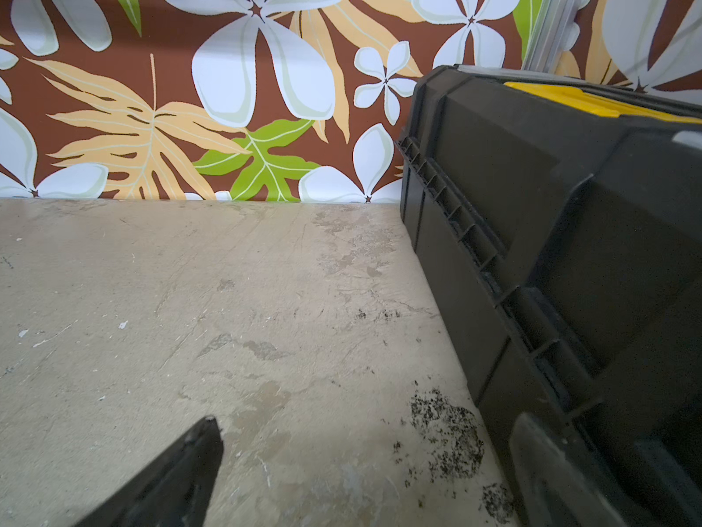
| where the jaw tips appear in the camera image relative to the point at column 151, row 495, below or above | above |
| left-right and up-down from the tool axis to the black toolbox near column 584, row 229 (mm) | right: 90, up: 44 |
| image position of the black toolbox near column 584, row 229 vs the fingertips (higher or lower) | higher |
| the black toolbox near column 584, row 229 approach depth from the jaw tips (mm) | 54 |
